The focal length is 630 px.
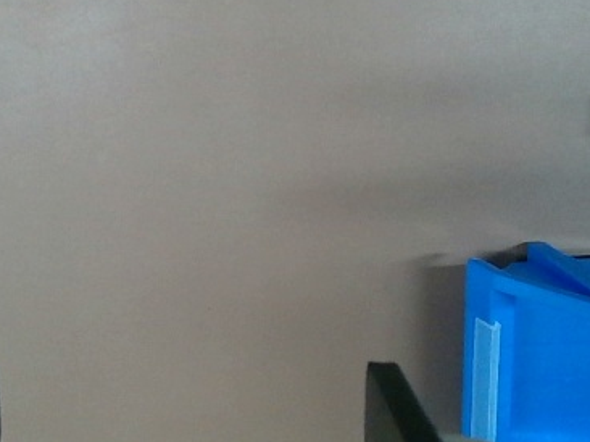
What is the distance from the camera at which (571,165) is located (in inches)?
23.66

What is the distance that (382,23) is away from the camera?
55.2 centimetres

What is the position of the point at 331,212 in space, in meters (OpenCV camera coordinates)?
(0.032, -0.009, 0.591)

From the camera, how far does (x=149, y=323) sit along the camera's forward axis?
60.1 centimetres

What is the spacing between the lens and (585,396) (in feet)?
2.161

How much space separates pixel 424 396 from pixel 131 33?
0.447m

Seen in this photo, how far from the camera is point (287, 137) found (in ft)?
1.869

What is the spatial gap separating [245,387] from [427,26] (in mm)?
381

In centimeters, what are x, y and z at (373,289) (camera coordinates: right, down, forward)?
(7.2, 6.4, 61.4)

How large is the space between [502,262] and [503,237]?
0.93 inches

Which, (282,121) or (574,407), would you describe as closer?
(282,121)

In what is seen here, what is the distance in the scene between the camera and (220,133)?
563mm

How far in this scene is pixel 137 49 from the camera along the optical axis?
537 mm

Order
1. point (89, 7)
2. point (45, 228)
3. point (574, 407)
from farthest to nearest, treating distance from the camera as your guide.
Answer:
point (574, 407) > point (45, 228) > point (89, 7)

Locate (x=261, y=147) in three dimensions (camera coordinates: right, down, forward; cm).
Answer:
(-3.1, -6.8, 57.0)

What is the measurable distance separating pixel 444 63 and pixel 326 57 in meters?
0.105

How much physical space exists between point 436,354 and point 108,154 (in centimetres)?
36.7

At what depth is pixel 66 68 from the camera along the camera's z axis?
53.5 centimetres

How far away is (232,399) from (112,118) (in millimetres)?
298

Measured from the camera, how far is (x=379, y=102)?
56.9cm

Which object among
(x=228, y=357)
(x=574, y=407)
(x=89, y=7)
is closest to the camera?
(x=89, y=7)

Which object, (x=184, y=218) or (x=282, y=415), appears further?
(x=282, y=415)

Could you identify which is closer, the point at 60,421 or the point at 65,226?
the point at 65,226
